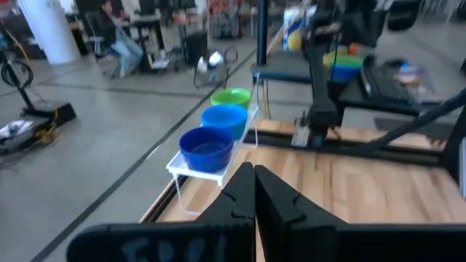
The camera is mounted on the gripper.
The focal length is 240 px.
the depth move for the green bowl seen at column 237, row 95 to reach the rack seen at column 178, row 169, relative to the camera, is closer
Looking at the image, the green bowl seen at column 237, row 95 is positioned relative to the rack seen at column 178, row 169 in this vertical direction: up.
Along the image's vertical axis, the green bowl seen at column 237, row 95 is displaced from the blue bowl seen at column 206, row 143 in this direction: up.
